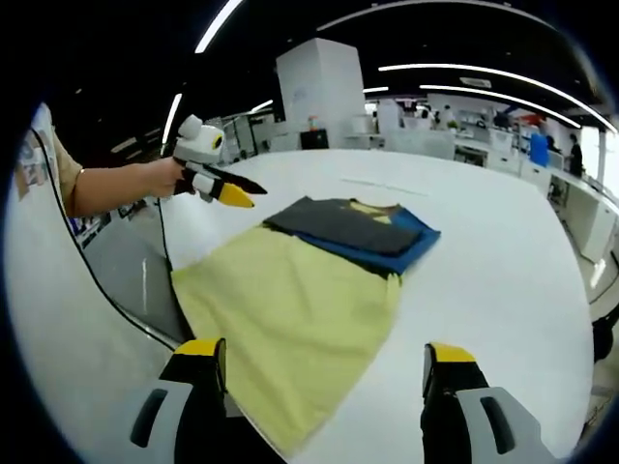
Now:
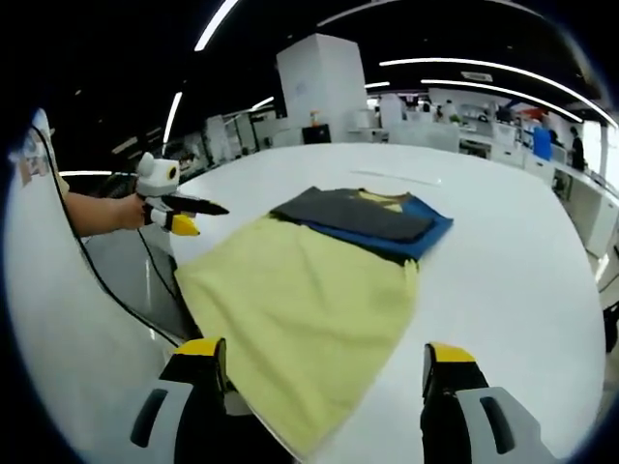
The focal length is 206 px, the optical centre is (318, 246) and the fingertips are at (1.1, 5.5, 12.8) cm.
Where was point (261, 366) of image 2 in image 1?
[250, 372]
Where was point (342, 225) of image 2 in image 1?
[331, 237]
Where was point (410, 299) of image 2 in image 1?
[391, 312]
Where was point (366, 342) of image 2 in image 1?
[346, 352]
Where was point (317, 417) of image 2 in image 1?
[299, 421]
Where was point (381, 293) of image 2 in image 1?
[363, 305]
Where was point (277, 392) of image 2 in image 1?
[264, 397]
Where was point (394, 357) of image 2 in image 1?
[371, 367]
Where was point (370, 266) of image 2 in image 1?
[355, 278]
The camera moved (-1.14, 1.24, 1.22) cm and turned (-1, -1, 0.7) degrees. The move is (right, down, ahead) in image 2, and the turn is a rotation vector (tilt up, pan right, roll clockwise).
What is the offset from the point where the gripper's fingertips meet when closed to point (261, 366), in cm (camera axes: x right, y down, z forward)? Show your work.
In image 1: (250, 372)
Lens distortion: too large to triangulate
Depth ≈ 16.0 cm
Right of the camera ≈ -5.2 cm
Down from the camera ≈ 11.1 cm
Offset = (right, down, depth) - fingertips = (-5.2, 11.1, 16.0) - (1.1, 5.5, 12.8) = (-6.3, 5.6, 3.2) cm
Is that point where the fingertips would close? no
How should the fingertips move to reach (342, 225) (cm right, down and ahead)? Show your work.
In image 1: (331, 237)
Lens distortion: small
Without the rotation = (331, 237) rotated by (1, 1, -0.7) degrees = (334, 233)
Shift in x = 334 - 342 = -8 px, too small to triangulate
Depth ≈ 33.4 cm
Right of the camera = (x - centre x) * depth / focal length = (342 - 318) * 33.4 / 206 = 3.9 cm
Down from the camera = (y - centre y) * depth / focal length = (225 - 246) * 33.4 / 206 = -3.4 cm
Offset = (right, down, depth) - fingertips = (3.9, -3.4, 33.4) - (1.1, 5.5, 12.8) = (2.8, -8.9, 20.6) cm
Is that point where the fingertips would close? no
